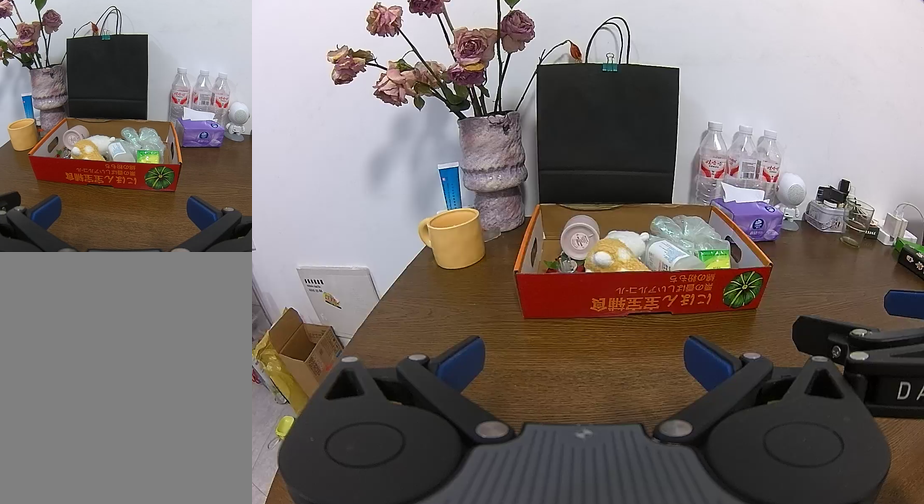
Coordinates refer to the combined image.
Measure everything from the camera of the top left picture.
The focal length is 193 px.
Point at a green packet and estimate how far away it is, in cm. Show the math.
Location: (148, 157)
Edges: (136, 156), (159, 157)
Apparent span = √((159 - 136)² + (157 - 156)²) = 23 px
Actual span ≈ 5.1 cm
Distance = focal length × actual span / apparent span = 193 × 5.1 / 23 = 42.8 cm
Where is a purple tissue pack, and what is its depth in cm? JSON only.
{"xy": [201, 133], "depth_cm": 54.3}
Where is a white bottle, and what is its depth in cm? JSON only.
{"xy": [120, 151], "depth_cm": 40.9}
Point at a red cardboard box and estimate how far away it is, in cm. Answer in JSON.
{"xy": [106, 177], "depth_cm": 39.6}
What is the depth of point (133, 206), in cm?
36.3
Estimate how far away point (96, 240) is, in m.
0.294
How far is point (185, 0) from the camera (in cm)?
48.3
